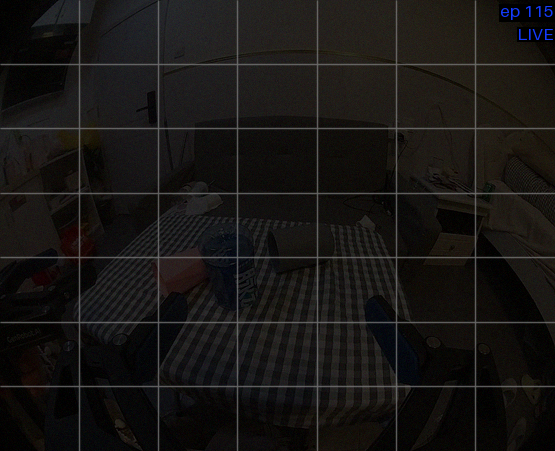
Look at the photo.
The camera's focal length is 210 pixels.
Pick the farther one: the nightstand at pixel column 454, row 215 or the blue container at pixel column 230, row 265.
the nightstand

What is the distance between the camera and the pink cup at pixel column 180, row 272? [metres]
0.285 meters

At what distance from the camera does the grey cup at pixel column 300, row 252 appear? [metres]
0.332 meters

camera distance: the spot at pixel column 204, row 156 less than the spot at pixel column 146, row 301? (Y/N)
N

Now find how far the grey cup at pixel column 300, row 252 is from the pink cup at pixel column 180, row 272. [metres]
0.185 meters

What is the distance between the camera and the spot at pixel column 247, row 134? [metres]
1.129 meters

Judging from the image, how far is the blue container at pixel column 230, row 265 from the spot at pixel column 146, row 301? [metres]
0.179 meters

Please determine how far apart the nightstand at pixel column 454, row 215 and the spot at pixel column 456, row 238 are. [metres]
0.156 meters

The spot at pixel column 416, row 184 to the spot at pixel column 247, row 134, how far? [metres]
1.044 meters

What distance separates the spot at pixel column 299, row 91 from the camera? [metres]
1.038 meters

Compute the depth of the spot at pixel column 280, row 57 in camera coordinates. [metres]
0.935 meters

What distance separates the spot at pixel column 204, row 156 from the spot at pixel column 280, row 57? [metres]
0.779 meters

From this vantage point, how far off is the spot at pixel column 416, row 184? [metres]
1.073 meters

